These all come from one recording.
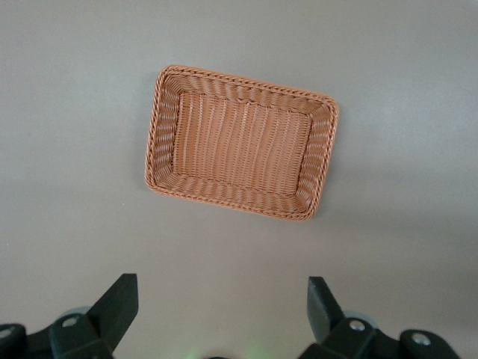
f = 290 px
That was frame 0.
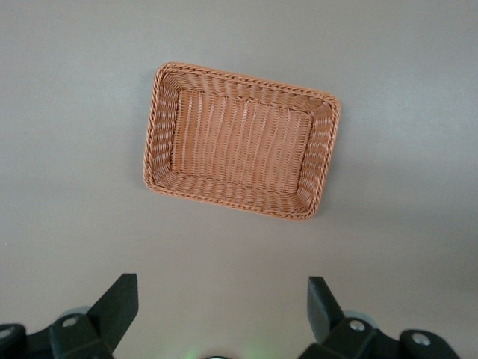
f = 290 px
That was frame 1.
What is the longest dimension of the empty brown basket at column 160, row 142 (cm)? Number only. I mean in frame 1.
34.6
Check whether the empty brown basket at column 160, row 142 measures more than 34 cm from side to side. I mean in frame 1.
no
